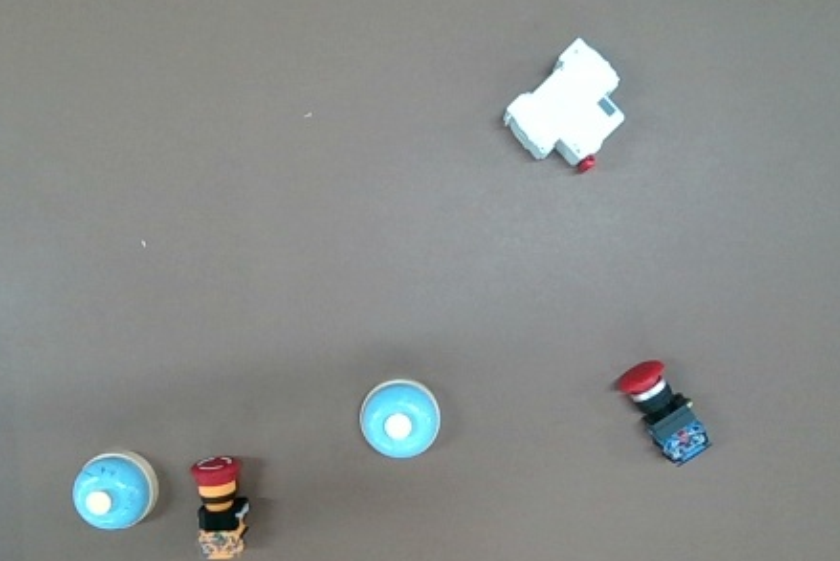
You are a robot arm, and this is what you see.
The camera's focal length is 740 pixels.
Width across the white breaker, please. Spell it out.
eight centimetres
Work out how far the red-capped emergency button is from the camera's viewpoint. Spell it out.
fifty-eight centimetres
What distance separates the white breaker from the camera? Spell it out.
fifty-four centimetres
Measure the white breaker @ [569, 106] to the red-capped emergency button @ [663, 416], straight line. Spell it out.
twenty-five centimetres
